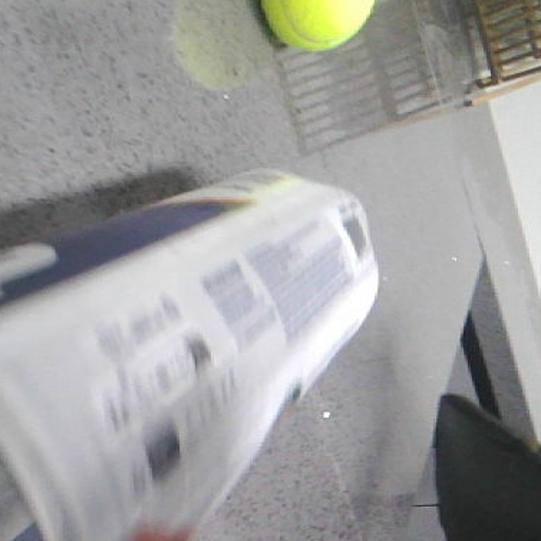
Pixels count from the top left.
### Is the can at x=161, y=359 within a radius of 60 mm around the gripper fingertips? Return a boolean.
True

